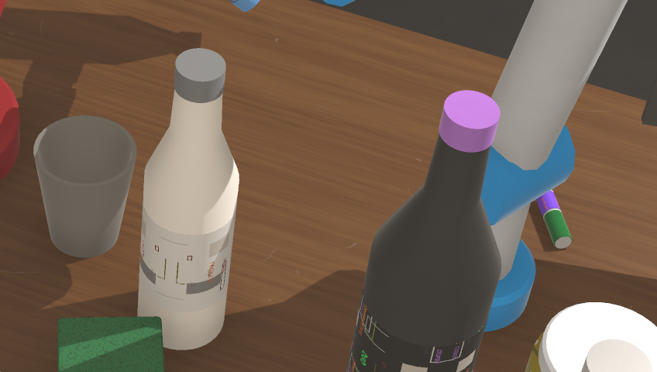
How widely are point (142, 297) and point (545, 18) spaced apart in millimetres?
334

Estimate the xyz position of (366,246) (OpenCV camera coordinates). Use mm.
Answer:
(28, 44, 1185)

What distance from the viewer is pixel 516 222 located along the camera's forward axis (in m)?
1.087

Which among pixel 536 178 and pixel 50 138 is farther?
pixel 50 138

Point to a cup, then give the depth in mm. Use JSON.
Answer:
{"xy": [84, 160], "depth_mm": 1149}

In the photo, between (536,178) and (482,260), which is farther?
(536,178)

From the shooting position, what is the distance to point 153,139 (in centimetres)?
123.7

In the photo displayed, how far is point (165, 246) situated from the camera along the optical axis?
102.8 centimetres

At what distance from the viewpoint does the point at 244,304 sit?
1132 mm

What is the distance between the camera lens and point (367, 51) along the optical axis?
4.399ft

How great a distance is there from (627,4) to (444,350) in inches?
67.14

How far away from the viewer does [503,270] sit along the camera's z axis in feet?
3.683

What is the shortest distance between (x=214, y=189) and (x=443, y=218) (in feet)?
0.580

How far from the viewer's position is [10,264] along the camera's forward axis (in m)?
1.133

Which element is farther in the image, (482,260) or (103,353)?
(103,353)

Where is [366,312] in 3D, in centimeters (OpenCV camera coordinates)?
(2.2, 7.4, 94.6)

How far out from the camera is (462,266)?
0.897 m

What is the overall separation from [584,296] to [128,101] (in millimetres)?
383
